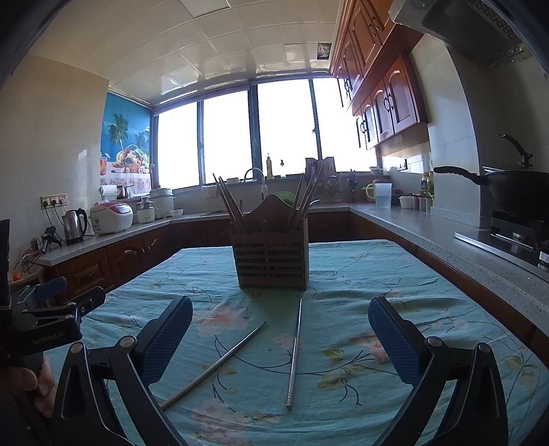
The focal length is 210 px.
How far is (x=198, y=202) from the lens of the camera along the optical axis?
209.1cm

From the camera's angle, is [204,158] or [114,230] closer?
[114,230]

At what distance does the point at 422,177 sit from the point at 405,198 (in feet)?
0.704

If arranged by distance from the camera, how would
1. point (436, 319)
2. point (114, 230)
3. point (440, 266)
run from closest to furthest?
point (436, 319) → point (440, 266) → point (114, 230)

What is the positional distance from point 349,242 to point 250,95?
2.112 meters

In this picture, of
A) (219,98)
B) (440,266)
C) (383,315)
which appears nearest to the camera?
(383,315)

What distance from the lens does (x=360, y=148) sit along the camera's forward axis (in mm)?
1813

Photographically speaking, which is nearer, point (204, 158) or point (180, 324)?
point (180, 324)

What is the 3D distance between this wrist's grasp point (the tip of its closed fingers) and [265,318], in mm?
208

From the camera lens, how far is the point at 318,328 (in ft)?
0.895

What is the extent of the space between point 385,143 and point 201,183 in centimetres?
190.3

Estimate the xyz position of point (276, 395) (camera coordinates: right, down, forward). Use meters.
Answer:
(-0.002, 0.159, 0.166)

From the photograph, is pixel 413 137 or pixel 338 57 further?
pixel 338 57

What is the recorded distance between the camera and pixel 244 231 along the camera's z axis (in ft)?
1.398

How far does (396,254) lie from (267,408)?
52.4 cm

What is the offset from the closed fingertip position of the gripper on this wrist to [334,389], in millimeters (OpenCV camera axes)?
(54, 118, 35)

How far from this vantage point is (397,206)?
1227 millimetres

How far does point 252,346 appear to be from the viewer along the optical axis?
247 millimetres

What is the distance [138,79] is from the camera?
4.350 ft

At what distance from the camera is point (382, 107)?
1121 mm

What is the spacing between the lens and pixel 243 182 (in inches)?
78.35

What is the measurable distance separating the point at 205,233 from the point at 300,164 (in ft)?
3.859

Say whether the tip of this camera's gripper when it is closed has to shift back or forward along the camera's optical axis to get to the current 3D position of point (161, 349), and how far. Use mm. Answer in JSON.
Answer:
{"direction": "back", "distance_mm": 61}

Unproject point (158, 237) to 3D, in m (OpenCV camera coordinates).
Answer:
(-0.922, 0.018, 1.437)

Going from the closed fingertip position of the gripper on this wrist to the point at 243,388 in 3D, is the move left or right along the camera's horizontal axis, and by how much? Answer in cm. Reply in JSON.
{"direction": "left", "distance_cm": 3.8}

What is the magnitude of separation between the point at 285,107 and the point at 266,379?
237.1cm

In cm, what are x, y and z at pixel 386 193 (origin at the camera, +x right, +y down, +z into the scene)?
(69.2, -27.0, 122.0)
